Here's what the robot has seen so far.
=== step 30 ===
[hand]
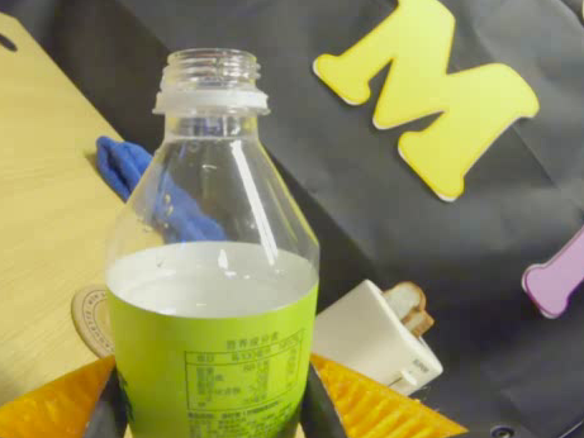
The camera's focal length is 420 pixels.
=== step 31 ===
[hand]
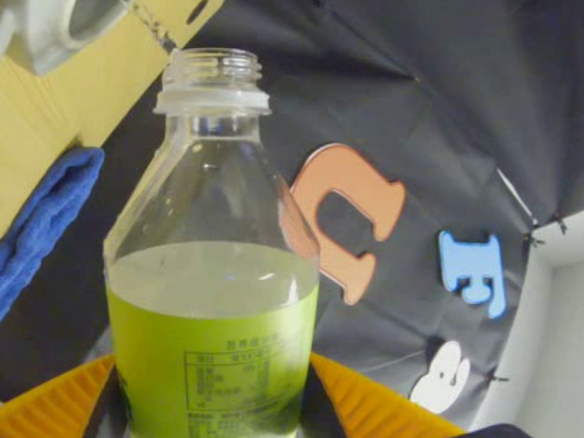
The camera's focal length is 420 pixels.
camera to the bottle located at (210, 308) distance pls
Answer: roughly 9.1 centimetres
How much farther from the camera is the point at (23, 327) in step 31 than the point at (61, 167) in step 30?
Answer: 7.1 centimetres
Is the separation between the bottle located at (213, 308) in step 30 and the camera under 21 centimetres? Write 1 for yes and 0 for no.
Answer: 1
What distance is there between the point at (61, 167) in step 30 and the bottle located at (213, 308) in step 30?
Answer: roughly 45.8 centimetres
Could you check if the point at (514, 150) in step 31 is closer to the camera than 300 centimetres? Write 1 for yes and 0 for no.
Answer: 1
